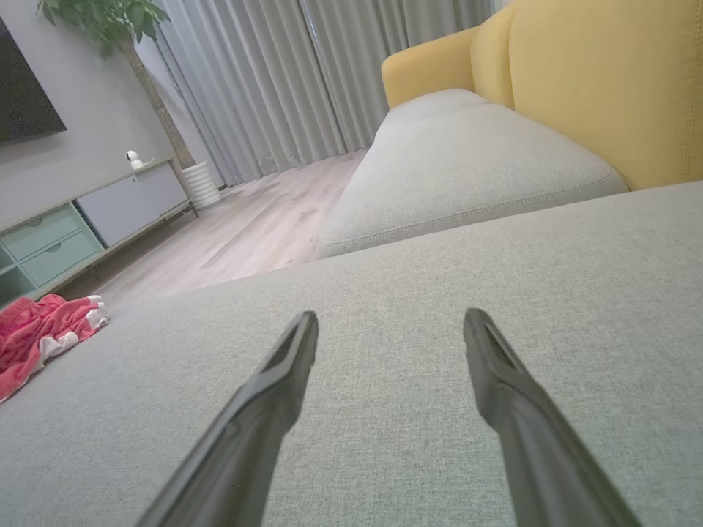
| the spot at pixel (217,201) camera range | 345.9 centimeters |
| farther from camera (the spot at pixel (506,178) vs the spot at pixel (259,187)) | the spot at pixel (259,187) |
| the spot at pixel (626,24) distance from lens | 51.8 centimeters |
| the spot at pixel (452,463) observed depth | 17.7 centimeters |
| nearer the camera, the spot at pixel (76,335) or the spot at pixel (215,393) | the spot at pixel (215,393) |
